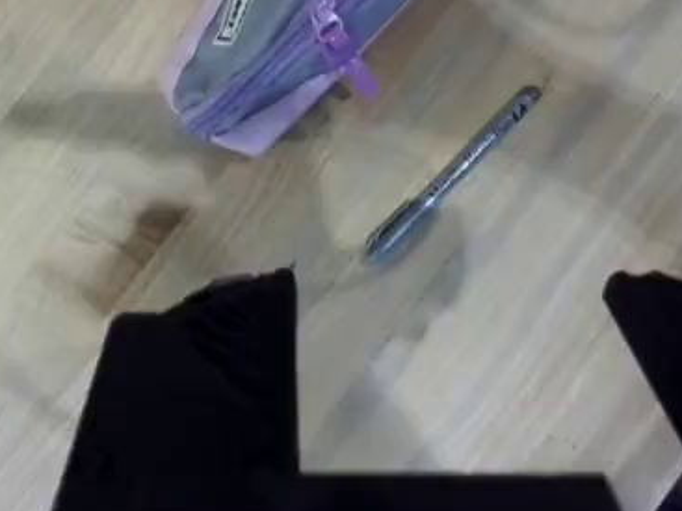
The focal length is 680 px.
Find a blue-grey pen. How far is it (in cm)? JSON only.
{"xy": [406, 223], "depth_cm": 39.1}
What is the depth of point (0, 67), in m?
0.355
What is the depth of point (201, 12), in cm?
36.5
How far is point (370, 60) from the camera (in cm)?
38.9
